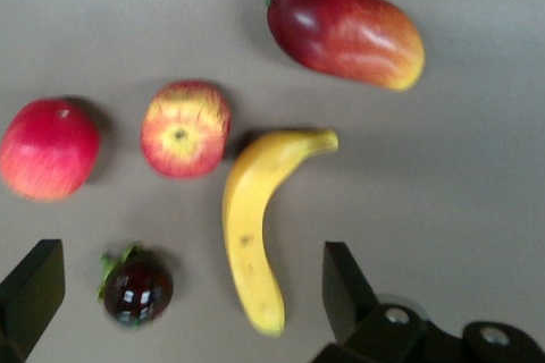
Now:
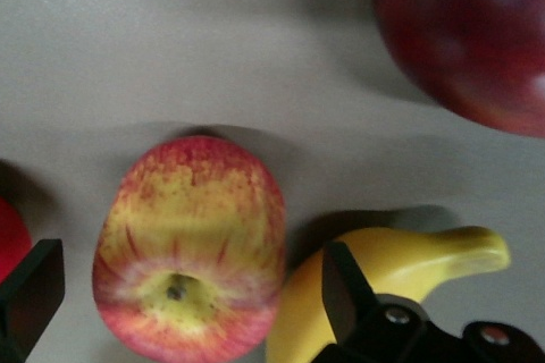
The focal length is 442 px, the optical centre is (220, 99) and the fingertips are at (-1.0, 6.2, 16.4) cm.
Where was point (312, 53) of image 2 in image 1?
[245, 44]
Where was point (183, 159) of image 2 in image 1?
[183, 85]
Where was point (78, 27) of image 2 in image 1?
[132, 28]
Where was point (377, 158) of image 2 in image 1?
[277, 97]
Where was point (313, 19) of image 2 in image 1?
[245, 28]
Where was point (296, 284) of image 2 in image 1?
[237, 158]
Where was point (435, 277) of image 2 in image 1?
[302, 153]
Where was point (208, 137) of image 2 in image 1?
[194, 81]
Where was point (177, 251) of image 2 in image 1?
[180, 115]
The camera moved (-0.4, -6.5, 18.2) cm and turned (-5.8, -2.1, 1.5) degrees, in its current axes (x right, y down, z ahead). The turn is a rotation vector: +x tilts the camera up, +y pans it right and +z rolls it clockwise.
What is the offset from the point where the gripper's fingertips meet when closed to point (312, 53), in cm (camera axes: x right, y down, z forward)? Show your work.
Match in image 1: (245, 44)
Lens distortion: small
With the camera's turn undone = (245, 44) rotated by (5.8, 2.1, -1.5) degrees = (260, -3)
Disparity in y = -3 - 53 = -56 px
Pixels from centre = -3 - 99 = -102 px
Depth = (focal length * move down - pixels from centre * move ahead) / disparity = (442 * (-6.5) - (-102) * 18.2) / (-56) = (-2873 - (-1856.4)) / (-56) = -1016.6 / (-56) = 18.2 cm
Right of the camera = (x - centre x) * depth / focal length = (312 - 220) * 18.2 / 442 = 3.8 cm
Down from the camera = (y - centre y) * depth / focal length = (53 - 99) * 18.2 / 442 = -1.9 cm
Offset = (right, down, depth) - fingertips = (3.8, -1.9, 18.2) - (-1.0, 6.2, 16.4) = (4.8, -8.1, 1.8) cm
Between the fingers? no
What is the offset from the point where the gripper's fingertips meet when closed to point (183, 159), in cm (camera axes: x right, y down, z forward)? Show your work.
Match in image 1: (183, 85)
Lens distortion: small
With the camera's turn undone = (183, 85) rotated by (5.8, 2.1, -1.5) degrees = (198, 41)
Disparity in y = 41 - 159 = -118 px
Pixels from centre = 41 - 99 = -58 px
Depth = (focal length * move down - pixels from centre * move ahead) / disparity = (442 * (-6.5) - (-58) * 18.2) / (-118) = (-2873 - (-1055.6)) / (-118) = -1817.4 / (-118) = 15.4 cm
Right of the camera = (x - centre x) * depth / focal length = (183 - 220) * 15.4 / 442 = -1.3 cm
Down from the camera = (y - centre y) * depth / focal length = (159 - 99) * 15.4 / 442 = 2.1 cm
Offset = (right, down, depth) - fingertips = (-1.3, 2.1, 15.4) - (-1.0, 6.2, 16.4) = (-0.3, -4.1, -1.0) cm
Between the fingers? no
